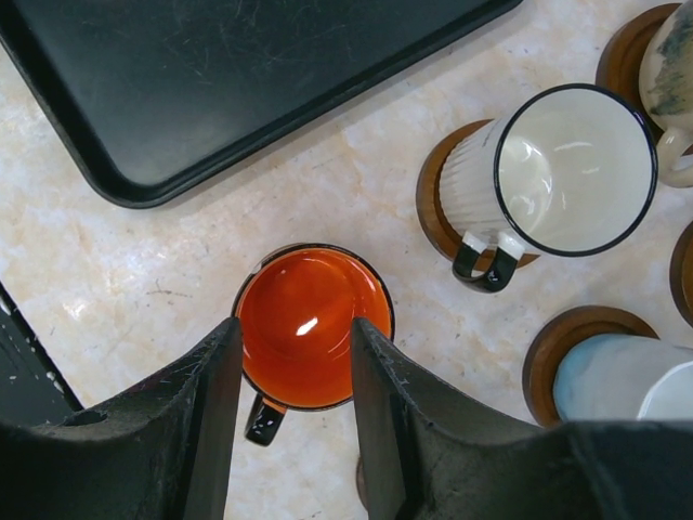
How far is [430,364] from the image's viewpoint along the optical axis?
0.35 m

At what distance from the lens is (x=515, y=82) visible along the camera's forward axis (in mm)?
353

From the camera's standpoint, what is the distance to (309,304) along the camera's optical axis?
32.6 cm

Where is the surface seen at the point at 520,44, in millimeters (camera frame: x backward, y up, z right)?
(-352, 157, 126)

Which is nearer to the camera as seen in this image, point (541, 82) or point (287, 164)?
point (287, 164)

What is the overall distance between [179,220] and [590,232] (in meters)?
0.26

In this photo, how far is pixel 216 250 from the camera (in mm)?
327

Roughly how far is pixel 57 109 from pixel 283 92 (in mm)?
154

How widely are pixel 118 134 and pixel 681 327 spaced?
0.45m

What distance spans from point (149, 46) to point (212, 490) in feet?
1.03

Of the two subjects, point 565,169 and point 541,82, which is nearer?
point 565,169

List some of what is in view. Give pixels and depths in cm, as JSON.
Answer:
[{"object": "coaster", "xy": [429, 199], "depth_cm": 33.7}, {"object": "dark-rimmed white cup", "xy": [570, 173], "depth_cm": 32.5}, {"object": "orange cup", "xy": [313, 325], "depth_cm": 32.7}]

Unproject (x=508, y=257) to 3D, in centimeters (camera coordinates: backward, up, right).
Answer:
(-25.9, 0.1, 8.6)

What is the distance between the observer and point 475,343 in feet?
1.17

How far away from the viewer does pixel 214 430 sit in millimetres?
96

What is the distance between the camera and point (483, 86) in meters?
0.35

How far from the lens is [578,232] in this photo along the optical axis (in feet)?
0.95

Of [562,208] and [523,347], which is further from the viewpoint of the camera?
[523,347]
